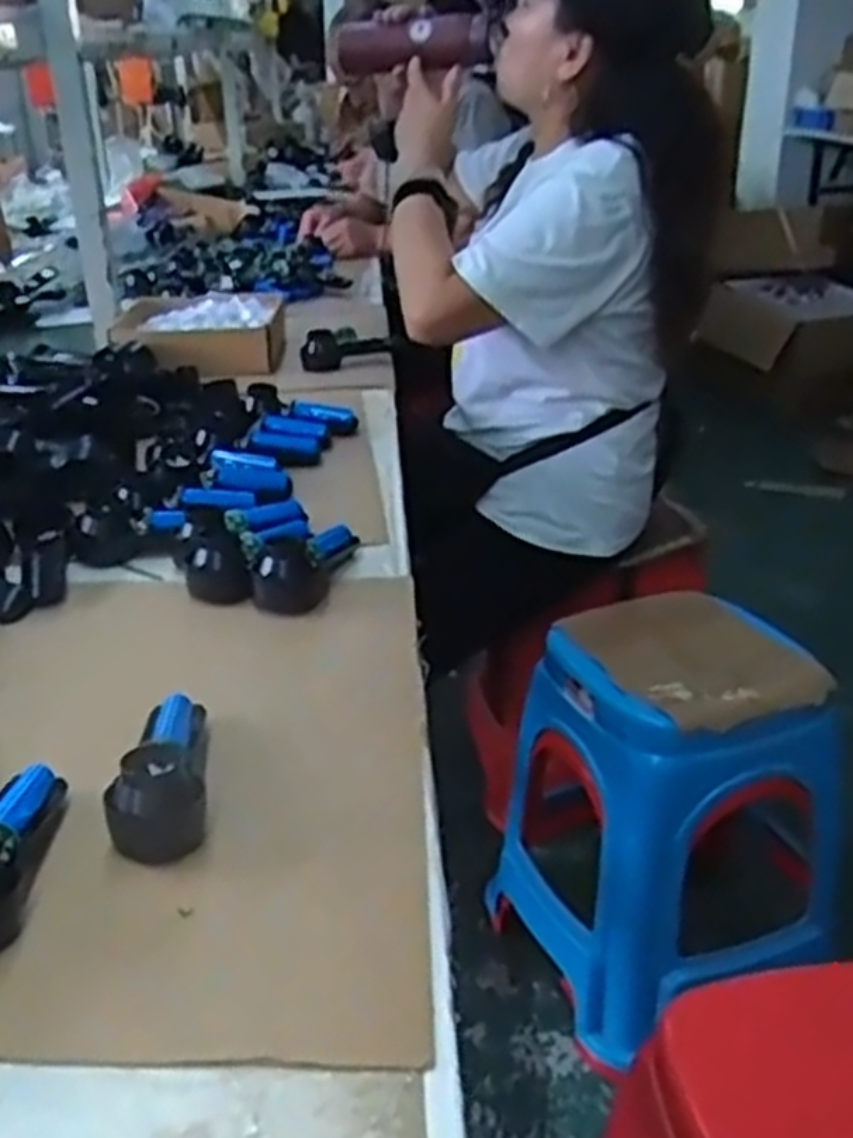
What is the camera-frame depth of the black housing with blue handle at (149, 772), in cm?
68.0
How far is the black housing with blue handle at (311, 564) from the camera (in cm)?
92.9
